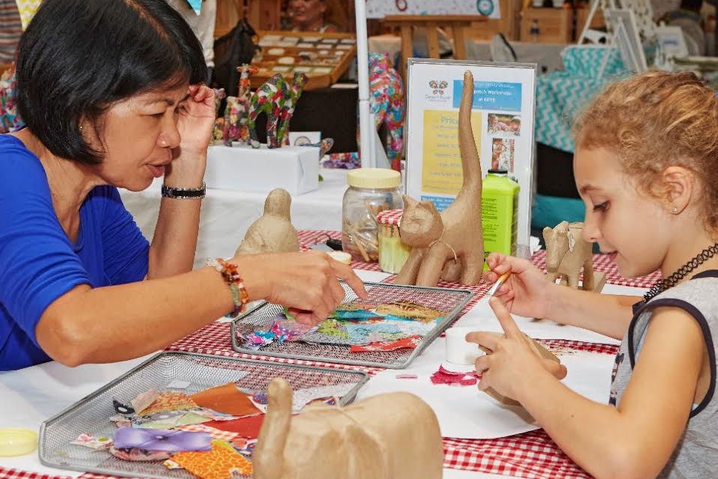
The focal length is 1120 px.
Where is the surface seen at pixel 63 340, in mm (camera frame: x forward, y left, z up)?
(1332, 356, -121)

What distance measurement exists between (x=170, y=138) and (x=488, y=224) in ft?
2.82

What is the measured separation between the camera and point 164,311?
1.39 metres

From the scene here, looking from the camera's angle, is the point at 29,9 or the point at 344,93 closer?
the point at 29,9

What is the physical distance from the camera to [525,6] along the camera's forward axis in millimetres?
9358

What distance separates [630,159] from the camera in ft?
4.48

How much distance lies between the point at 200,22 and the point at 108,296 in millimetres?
3780

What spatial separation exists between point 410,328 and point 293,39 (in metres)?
3.85

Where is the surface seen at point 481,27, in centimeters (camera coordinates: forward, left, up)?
(821, -90, 156)

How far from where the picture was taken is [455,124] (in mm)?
2406

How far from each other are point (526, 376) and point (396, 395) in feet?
1.03

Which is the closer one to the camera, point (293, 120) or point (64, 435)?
point (64, 435)

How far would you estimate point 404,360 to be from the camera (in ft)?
5.33

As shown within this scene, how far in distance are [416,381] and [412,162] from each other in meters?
0.96

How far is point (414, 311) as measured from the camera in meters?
1.88

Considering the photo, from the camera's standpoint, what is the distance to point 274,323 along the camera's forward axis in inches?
70.9

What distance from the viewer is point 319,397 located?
146 cm

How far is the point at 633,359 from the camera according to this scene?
1.37 metres

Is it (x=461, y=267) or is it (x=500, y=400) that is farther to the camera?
(x=461, y=267)

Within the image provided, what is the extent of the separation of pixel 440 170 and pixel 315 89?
242 centimetres

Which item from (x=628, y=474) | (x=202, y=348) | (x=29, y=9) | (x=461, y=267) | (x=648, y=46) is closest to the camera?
(x=628, y=474)

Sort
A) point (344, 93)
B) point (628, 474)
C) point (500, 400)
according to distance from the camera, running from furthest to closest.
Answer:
point (344, 93)
point (500, 400)
point (628, 474)

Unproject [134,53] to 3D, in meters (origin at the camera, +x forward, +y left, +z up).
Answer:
(1.53, 0.31, 0.26)
